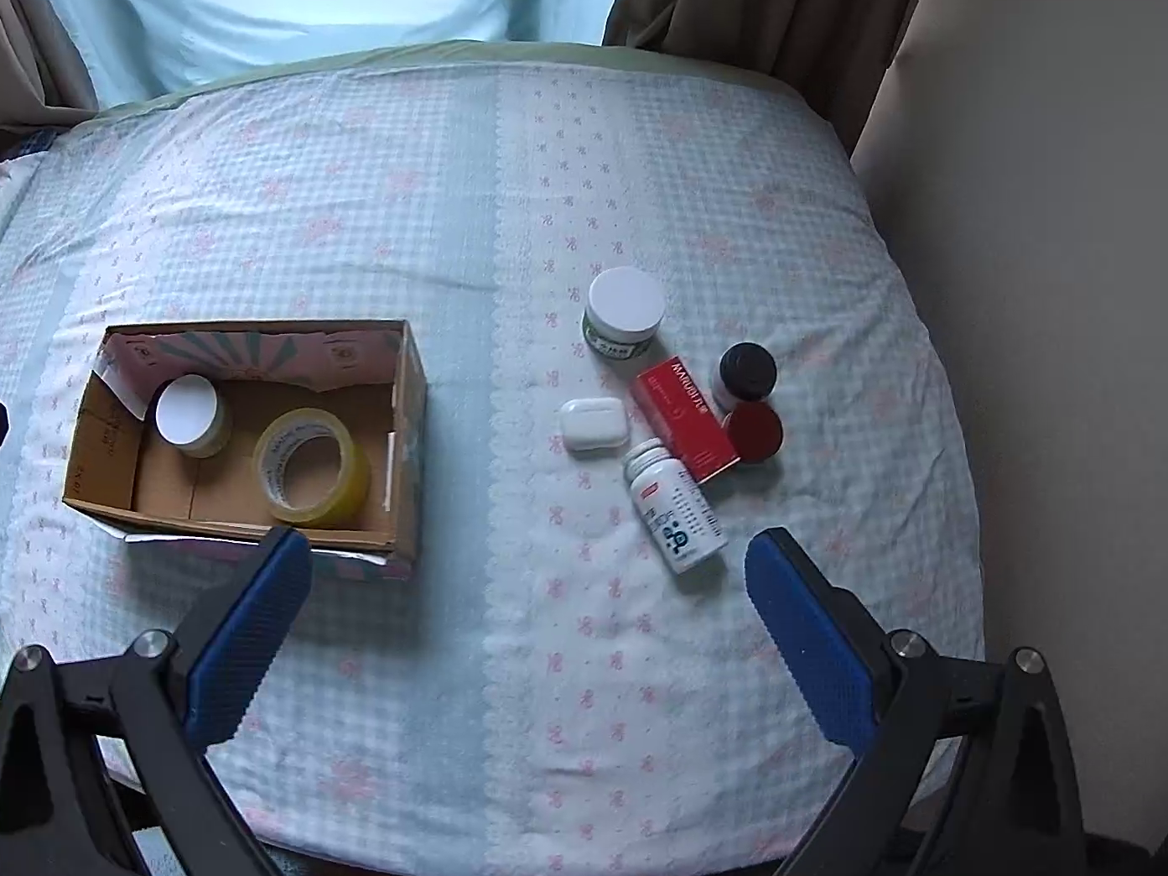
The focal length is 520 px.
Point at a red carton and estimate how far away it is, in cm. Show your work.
Location: (666, 390)
Endpoints: (650, 368), (716, 474)
Size in pixels = sqrt((716 - 650)**2 + (474 - 368)**2) = 125 px
True size ~ 10.4 cm
Depth = focal length * true size / size in pixels = 520 * 10.4 / 125 = 43.3 cm
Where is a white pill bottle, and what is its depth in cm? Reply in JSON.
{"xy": [675, 511], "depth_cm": 37.0}
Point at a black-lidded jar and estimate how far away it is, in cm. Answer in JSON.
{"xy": [744, 371], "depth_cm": 41.4}
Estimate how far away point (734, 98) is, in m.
0.630
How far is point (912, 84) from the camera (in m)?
0.556
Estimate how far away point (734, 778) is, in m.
0.300
